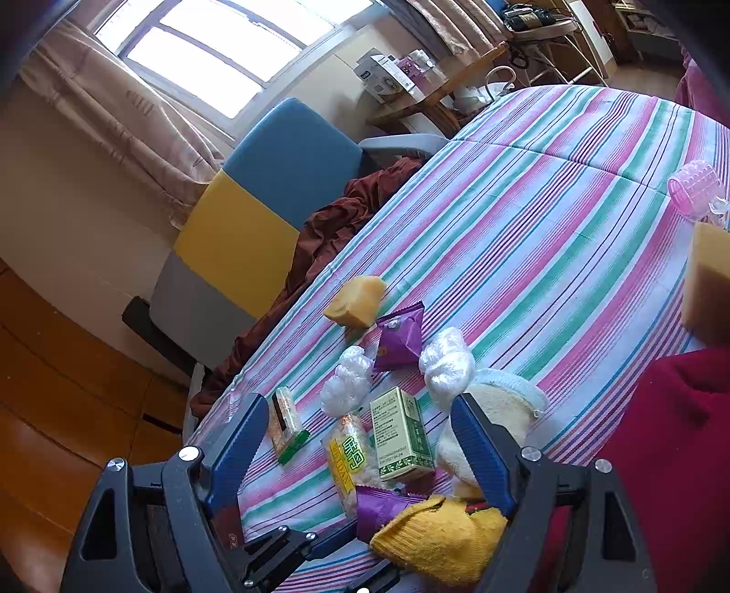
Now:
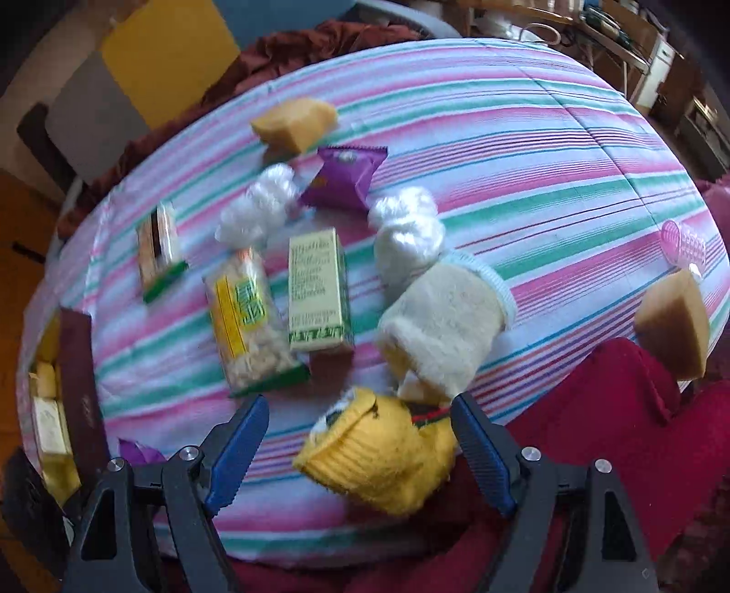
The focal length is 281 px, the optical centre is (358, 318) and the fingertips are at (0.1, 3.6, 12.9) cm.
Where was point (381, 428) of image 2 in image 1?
[429, 517]
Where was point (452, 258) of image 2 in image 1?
[476, 378]
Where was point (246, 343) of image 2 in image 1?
[354, 482]
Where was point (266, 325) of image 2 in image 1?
[366, 467]
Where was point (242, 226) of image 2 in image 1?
[338, 399]
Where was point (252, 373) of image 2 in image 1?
[360, 501]
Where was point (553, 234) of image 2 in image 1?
[575, 297]
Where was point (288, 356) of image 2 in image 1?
[384, 485]
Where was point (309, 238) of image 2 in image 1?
[382, 398]
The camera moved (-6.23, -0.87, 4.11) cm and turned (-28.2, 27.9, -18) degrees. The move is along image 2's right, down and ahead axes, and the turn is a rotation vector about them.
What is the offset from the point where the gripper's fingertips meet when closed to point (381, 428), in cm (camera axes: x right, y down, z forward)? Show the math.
In image 1: (429, 517)
Lens distortion: noticeable, but triangulation still works here
With the camera's turn undone = (429, 517) rotated by (28.2, -27.9, 18) degrees = (252, 346)
Parallax in x = 252 − 381 = -129 px
Pixels from centre = 252 − 358 = -106 px
Depth = (focal length × move right − pixels from centre × move ahead) ÷ parallax = (281 × (-6.23) − (-106) × 4.11) ÷ (-129) = (-1750.63 − (-435.66)) ÷ (-129) = -1314.97 ÷ (-129) = 10.2 cm
Right of the camera ≈ 0.9 cm
Down from the camera ≈ 4.2 cm
Offset = (right, down, depth) − fingertips = (0.9, 4.2, 10.2) − (0.1, 3.6, 12.9) = (0.8, 0.6, -2.7) cm
If I closed now, would that point be between the fingertips? maybe
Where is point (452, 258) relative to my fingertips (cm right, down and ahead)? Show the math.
In image 1: (476, 378)
Lens distortion: small
With the camera's turn undone = (476, 378) rotated by (28.2, -27.9, 18) degrees = (332, 247)
Parallax in x = 332 − 452 = -120 px
Pixels from centre = 332 − 358 = -26 px
Depth = (focal length × move right − pixels from centre × move ahead) ÷ parallax = (281 × (-6.23) − (-26) × 4.11) ÷ (-120) = (-1750.63 − (-106.86)) ÷ (-120) = -1643.77 ÷ (-120) = 13.7 cm
Right of the camera ≈ 4.8 cm
Down from the camera ≈ -3.1 cm
Offset = (right, down, depth) − fingertips = (4.8, -3.1, 13.7) − (0.1, 3.6, 12.9) = (4.7, -6.7, 0.8) cm
If I closed now, would that point be between the fingertips? no
